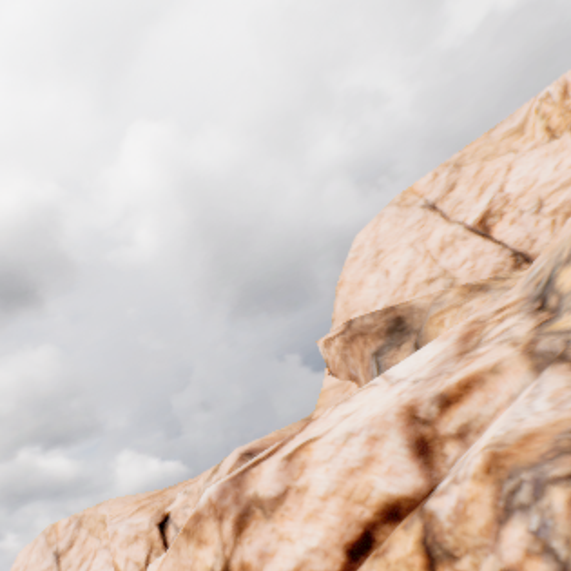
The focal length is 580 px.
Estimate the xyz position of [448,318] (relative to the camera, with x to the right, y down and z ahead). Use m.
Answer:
(7.17, 1.69, 28.65)

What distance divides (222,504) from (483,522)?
6.04 m

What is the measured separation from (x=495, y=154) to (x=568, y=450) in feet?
101

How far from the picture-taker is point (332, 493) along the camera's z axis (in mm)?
12642

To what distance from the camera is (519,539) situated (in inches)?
374

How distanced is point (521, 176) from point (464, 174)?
14.8 feet

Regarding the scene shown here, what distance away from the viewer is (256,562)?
41.6ft

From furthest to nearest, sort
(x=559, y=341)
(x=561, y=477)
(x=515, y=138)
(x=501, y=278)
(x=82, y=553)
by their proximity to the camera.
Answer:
(x=82, y=553) > (x=515, y=138) > (x=501, y=278) > (x=559, y=341) > (x=561, y=477)

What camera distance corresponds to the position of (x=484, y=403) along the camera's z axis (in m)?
12.2

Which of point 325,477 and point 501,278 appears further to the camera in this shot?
point 501,278

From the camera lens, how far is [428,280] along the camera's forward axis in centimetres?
3624

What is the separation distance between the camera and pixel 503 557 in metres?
9.61

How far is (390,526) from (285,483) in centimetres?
245

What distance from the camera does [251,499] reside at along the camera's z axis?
13.3 metres

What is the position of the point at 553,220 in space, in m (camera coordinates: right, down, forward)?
(12.85, -3.00, 32.35)

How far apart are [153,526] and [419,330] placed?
2063cm

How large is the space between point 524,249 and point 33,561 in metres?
43.5

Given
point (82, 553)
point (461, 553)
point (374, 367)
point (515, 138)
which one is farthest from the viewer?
point (82, 553)

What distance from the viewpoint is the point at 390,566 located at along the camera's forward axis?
10.9 meters

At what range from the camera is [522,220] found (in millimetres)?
33934

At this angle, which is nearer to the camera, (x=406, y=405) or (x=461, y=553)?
(x=461, y=553)

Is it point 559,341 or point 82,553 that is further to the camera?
point 82,553

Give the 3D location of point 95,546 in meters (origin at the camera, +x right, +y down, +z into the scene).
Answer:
(-14.85, 20.54, 42.01)
